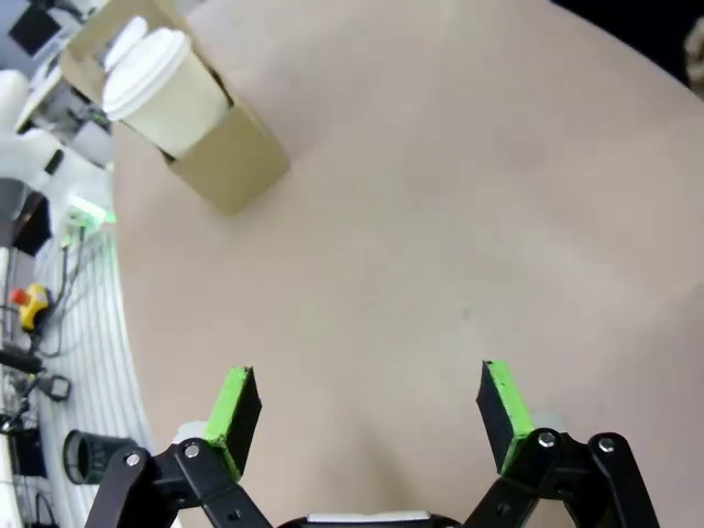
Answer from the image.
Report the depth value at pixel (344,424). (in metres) 0.266 metres
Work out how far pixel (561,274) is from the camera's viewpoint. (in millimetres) 247 millimetres
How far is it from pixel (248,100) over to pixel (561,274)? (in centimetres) 41.2 centimetres
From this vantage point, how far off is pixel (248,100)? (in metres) 0.464 metres
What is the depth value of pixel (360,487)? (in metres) 0.244 metres
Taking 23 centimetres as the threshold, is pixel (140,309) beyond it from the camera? yep
